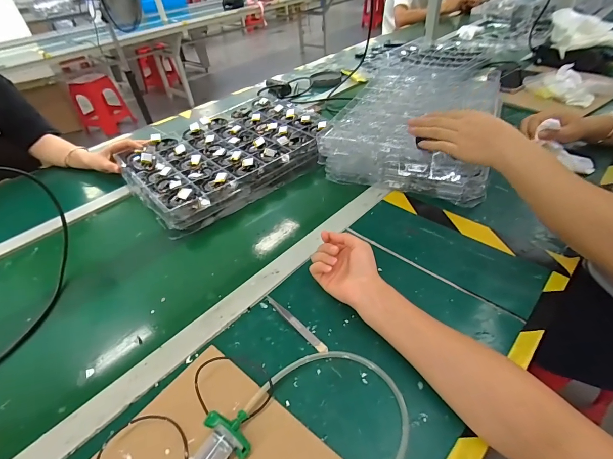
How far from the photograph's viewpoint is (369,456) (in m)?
0.31

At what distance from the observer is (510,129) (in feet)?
1.54

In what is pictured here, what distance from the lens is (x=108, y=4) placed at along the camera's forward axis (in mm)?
1868

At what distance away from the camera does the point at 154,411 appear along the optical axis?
1.153 feet

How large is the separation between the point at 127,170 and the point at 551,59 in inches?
48.56

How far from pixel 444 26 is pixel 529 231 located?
1816 mm

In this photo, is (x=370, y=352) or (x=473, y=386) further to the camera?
(x=370, y=352)

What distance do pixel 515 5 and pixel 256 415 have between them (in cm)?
202.0

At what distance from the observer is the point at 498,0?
1.63 meters

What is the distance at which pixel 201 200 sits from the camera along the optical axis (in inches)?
23.08

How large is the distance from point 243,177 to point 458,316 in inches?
17.40

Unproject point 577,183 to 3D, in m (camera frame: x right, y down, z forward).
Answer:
(0.326, -0.055, 0.385)

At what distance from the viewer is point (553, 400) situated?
27.4 cm

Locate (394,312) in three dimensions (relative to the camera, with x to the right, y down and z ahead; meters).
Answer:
(0.101, 0.096, 0.370)

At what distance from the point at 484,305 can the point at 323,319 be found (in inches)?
8.30

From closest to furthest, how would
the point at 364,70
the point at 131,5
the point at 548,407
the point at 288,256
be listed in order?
the point at 548,407, the point at 288,256, the point at 364,70, the point at 131,5

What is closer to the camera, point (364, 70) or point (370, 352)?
point (370, 352)

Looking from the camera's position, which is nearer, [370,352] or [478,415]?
[478,415]

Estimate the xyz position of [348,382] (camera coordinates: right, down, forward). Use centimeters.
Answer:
(4.7, 17.3, 36.1)

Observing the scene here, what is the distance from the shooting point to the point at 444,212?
55.9cm

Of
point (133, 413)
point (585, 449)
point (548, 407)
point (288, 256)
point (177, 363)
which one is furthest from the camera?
point (288, 256)

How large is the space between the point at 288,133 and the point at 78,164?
0.51m

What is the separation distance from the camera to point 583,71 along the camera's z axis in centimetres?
87.7
